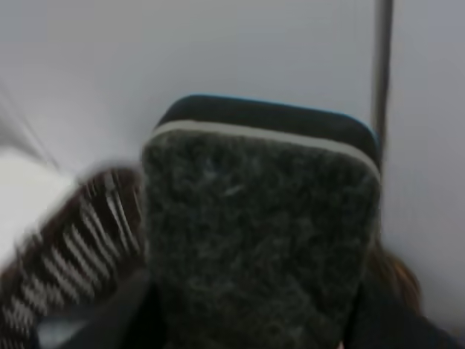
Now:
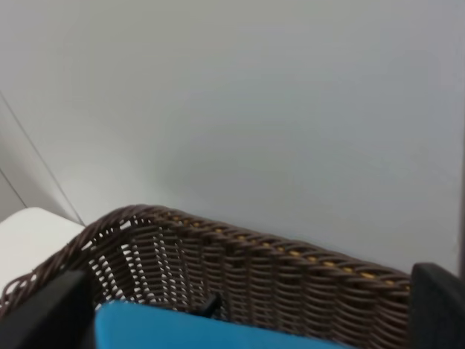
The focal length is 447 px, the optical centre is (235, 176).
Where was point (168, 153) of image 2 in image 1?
[133, 119]
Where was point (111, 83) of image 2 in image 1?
[76, 56]
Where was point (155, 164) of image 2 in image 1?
[121, 127]
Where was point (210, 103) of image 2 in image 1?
[171, 81]
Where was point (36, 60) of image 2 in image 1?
out of view
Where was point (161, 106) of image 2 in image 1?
[126, 80]
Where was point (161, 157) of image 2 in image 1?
[125, 121]
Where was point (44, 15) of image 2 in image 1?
out of view
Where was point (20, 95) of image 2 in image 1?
out of view
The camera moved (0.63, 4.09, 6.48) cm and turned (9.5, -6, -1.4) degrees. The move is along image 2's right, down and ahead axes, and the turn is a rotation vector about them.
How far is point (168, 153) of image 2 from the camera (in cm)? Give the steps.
Same point in image 1: (133, 119)
Lens distortion: small
Corrected for the turn = (133, 119) rotated by (-9.5, 6, 1.4) degrees = (182, 192)
Parallax in y = 192 - 153 = 39 px
Pixels from centre = 192 - 176 = 16 px
Depth = (focal length * move down - pixels from centre * move ahead) / parallax = (447 * 4.09 - 16 * 6.48) / 39 = (1828.23 - 103.68) / 39 = 1724.55 / 39 = 44.2 cm
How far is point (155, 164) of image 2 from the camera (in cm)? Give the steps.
Same point in image 1: (121, 127)
Lens distortion: small
Corrected for the turn = (121, 127) rotated by (-9.5, 6, 1.4) degrees = (171, 200)
Parallax in y = 200 - 164 = 36 px
Pixels from centre = 200 - 176 = 24 px
Depth = (focal length * move down - pixels from centre * move ahead) / parallax = (447 * 4.09 - 24 * 6.48) / 36 = (1828.23 - 155.52) / 36 = 1672.71 / 36 = 46.5 cm
